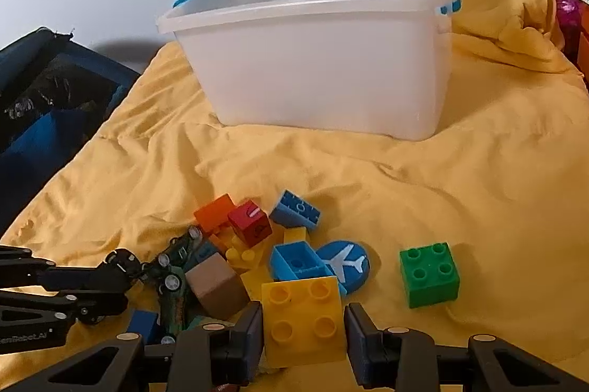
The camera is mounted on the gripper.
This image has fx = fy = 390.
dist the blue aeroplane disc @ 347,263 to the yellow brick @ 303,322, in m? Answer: 0.126 m
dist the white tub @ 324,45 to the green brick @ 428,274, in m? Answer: 0.195 m
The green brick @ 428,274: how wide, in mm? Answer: 32 mm
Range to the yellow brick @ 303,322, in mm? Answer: 132 mm
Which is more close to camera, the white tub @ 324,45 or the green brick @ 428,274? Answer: the green brick
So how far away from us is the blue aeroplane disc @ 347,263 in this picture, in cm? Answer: 25.4 cm
